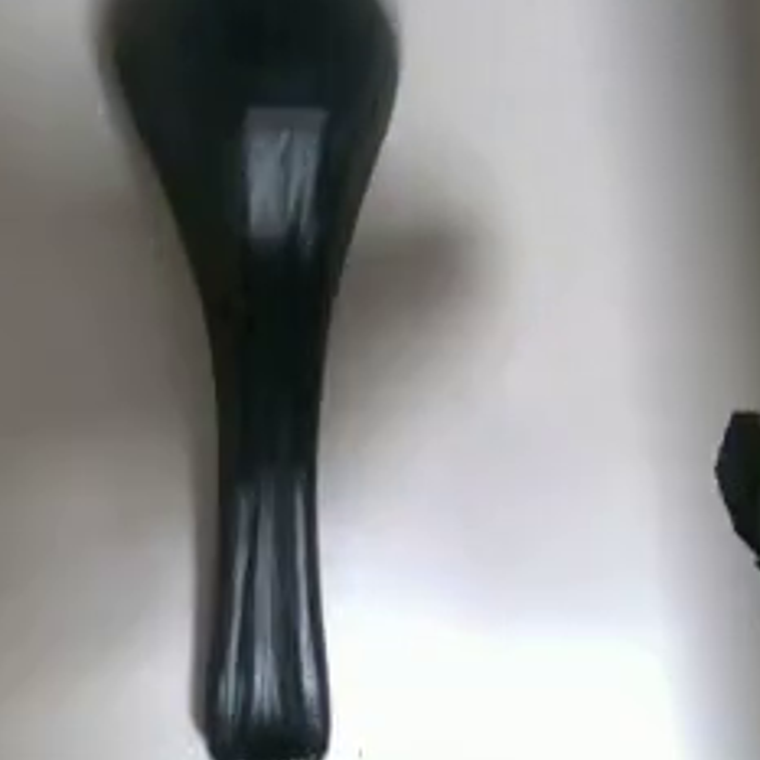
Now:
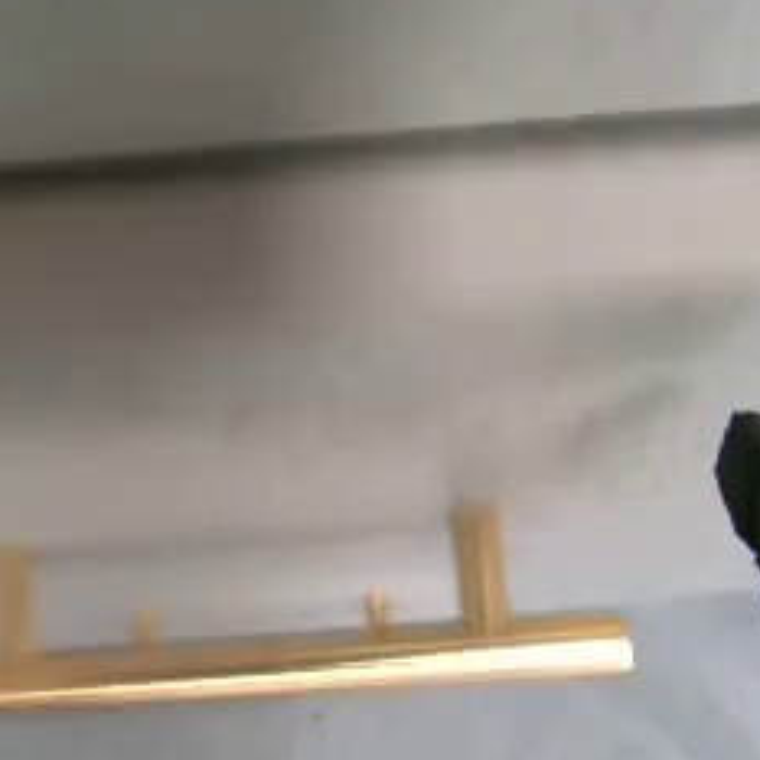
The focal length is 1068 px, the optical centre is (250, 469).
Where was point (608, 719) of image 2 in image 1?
hidden
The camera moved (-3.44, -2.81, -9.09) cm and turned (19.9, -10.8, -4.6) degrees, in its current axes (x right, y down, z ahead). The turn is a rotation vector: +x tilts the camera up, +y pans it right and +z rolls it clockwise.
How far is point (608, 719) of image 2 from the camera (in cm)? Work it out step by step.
Same point in image 1: hidden, so can't triangulate
Depth: about 61.2 cm
